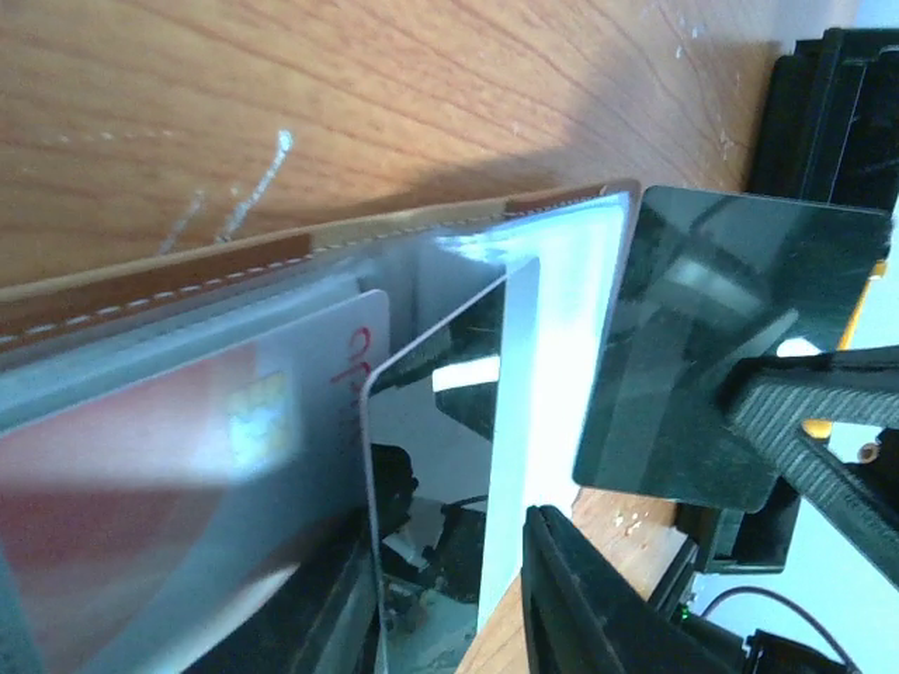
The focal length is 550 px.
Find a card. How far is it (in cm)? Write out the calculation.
Location: (166, 501)
Opposite edges: (172, 371), (263, 603)
Span in the image = √((263 - 172)² + (603 - 371)²) = 249 px
Actual span ≈ 2.9 cm
Depth = focal length · actual span / span in the image = 550 · 2.9 / 249 = 6.4 cm
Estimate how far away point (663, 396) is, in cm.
14.1
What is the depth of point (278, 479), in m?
0.075
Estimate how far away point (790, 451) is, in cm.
13.4
